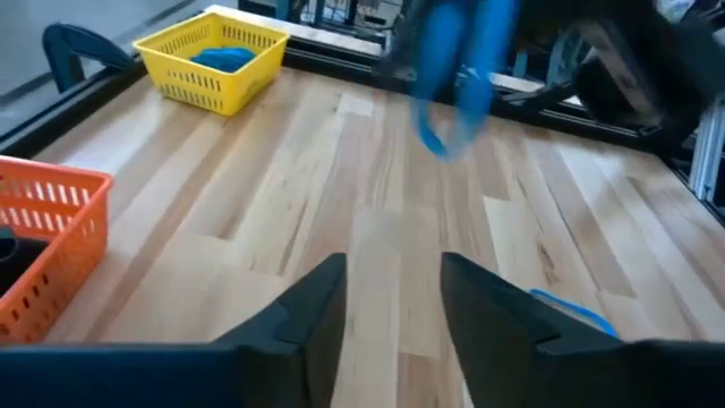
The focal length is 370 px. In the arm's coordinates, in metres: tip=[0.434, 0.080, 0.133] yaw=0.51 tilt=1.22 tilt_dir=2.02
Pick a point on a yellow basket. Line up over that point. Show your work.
Yellow basket: pixel (220, 91)
Going straight down, the gripper lands: below the picture
Offset right in the picture ≈ -0.147 m
Offset up in the picture ≈ 0.294 m
Picture right, in the arm's axes = (cos(yaw), sin(yaw)) = (cos(0.51), sin(0.51)) = (0.873, 0.488)
Picture up, in the arm's axes = (-sin(yaw), cos(yaw)) = (-0.488, 0.873)
Move = offset right · picture right + offset up · picture up = -0.147 · (0.873, 0.488) + 0.294 · (-0.488, 0.873) = (-0.272, 0.185) m
Goal = tip + move = (0.434, 0.080) + (-0.272, 0.185) = (0.162, 0.265) m
Distance to move = √((-0.272)² + 0.185²) = 0.329 m
Lined up before the move (within 0.02 m)? 0.329 ≥ 0.02, so no
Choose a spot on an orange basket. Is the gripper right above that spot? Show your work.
Orange basket: pixel (53, 196)
Going straight down, the gripper lands: below the picture
Offset right in the picture ≈ -0.198 m
Offset up in the picture ≈ 0.111 m
Picture right, in the arm's axes = (cos(yaw), sin(yaw)) = (cos(0.51), sin(0.51)) = (0.873, 0.488)
Picture up, in the arm's axes = (-sin(yaw), cos(yaw)) = (-0.488, 0.873)
Move = offset right · picture right + offset up · picture up = -0.198 · (0.873, 0.488) + 0.111 · (-0.488, 0.873) = (-0.227, 0.000) m
Goal = tip + move = (0.434, 0.080) + (-0.227, 0.000) = (0.207, 0.080) m
Distance to move = √((-0.227)² + 0.000²) = 0.227 m
Lined up (within 0.02 m)? 0.227 ≥ 0.02, so no
